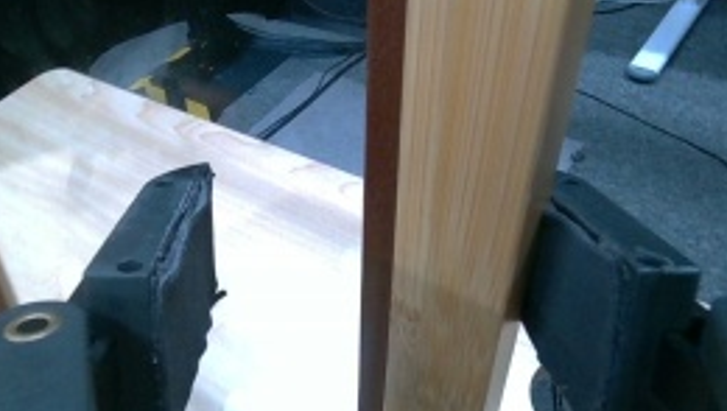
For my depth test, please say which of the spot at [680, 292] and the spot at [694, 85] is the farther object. the spot at [694, 85]
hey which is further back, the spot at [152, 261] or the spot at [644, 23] the spot at [644, 23]
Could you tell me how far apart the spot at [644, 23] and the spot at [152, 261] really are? 6.0 feet
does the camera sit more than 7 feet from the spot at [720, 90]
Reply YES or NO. NO
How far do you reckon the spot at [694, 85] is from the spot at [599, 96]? 0.7 feet
